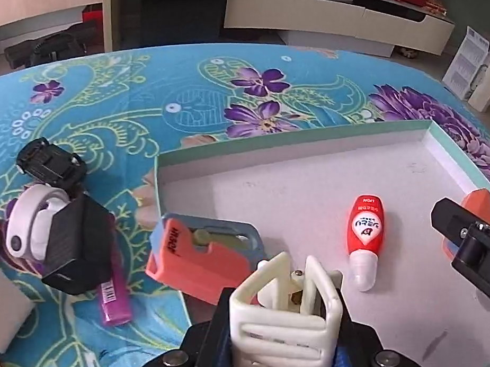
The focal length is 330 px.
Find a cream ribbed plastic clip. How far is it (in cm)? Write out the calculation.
Position in the image: (284, 347)
Edges: (229, 322), (337, 341)
Size in the image = sqrt((337 - 229)^2 + (341 - 322)^2) = 110 px
Real size ≈ 3.2 cm
Distance from the camera = focal length * real size / size in the image = 330 * 3.2 / 110 = 9.6 cm
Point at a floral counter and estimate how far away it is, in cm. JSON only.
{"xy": [217, 92], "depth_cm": 32.2}
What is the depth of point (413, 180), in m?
0.29
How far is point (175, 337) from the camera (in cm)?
17.3
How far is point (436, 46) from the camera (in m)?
1.57
